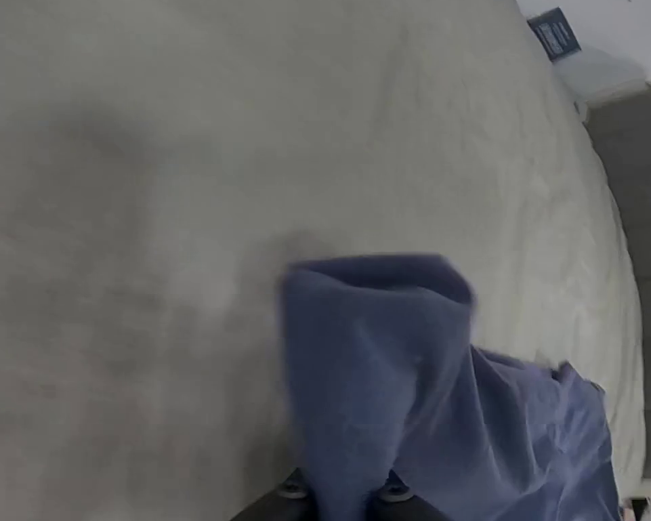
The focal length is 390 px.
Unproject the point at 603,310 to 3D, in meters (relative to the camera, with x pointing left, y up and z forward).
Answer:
(-0.478, -0.078, 0.547)

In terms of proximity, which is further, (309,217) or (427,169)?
(427,169)

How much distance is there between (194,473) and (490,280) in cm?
22.6

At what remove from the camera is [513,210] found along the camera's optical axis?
31.2 cm

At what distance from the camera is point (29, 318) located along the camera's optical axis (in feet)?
0.251

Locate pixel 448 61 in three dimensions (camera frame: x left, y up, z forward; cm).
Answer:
(-9.8, 16.6, 28.3)

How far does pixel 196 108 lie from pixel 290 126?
4.1cm

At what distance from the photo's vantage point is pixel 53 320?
8.1cm

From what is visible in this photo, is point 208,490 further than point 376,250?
No

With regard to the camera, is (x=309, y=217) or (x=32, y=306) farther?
(x=309, y=217)

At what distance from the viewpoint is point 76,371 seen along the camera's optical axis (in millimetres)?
82

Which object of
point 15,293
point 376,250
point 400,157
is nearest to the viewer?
point 15,293

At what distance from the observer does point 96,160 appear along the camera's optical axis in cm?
9.6

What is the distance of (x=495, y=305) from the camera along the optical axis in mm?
253

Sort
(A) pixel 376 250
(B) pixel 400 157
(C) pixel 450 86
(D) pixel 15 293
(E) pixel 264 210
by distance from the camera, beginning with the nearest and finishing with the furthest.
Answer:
(D) pixel 15 293
(E) pixel 264 210
(A) pixel 376 250
(B) pixel 400 157
(C) pixel 450 86

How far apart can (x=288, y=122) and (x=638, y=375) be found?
36.23 inches

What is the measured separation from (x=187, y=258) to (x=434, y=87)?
219 millimetres

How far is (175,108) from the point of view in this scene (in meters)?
0.115

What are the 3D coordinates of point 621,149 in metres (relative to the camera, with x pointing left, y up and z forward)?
(-0.869, 0.356, 0.899)

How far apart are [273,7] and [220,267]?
0.124 metres

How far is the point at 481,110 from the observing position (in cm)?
30.9

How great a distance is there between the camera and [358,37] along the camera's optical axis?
0.643ft
